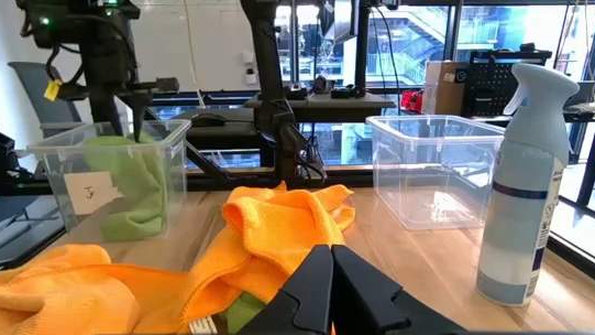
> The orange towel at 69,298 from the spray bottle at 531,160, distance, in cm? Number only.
42.7
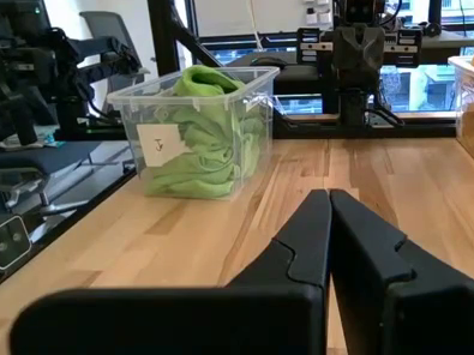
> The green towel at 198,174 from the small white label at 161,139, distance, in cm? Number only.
7.1
